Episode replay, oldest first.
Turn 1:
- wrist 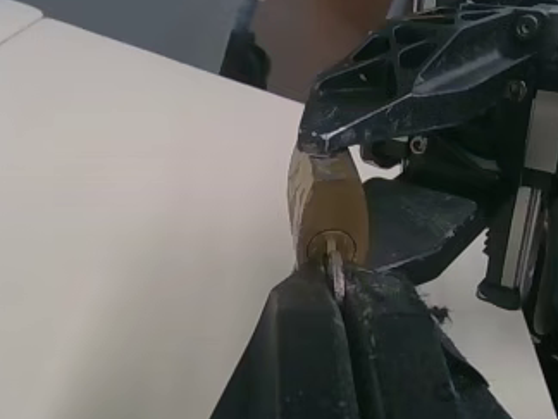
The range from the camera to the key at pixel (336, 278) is 8.8 cm.
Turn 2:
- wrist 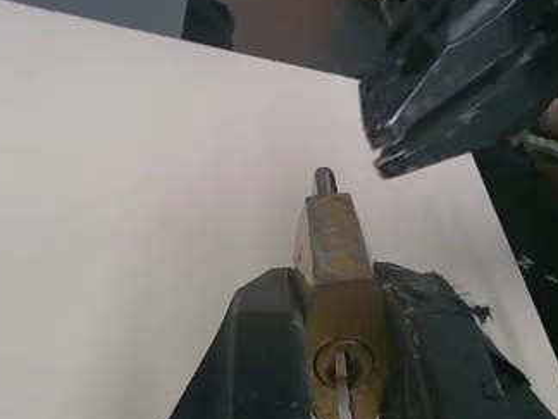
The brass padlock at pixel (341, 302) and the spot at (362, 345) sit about 0.7 cm from each other.
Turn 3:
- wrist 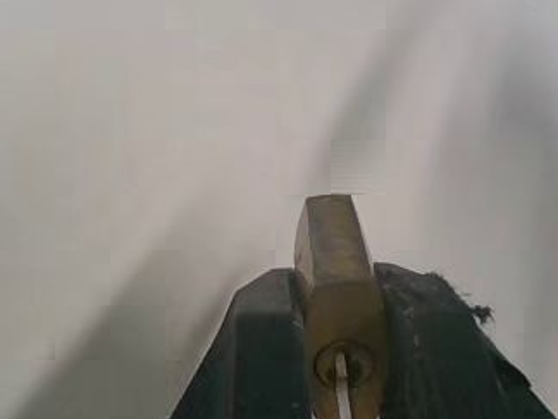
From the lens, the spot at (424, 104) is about 25.3 cm away.
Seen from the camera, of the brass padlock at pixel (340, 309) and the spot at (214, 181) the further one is the spot at (214, 181).
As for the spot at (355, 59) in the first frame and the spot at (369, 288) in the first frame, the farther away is the spot at (355, 59) in the first frame.
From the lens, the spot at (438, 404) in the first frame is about 6.2 cm away.
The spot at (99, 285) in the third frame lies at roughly 13.2 cm from the camera.
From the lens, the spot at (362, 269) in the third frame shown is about 8.9 cm away.
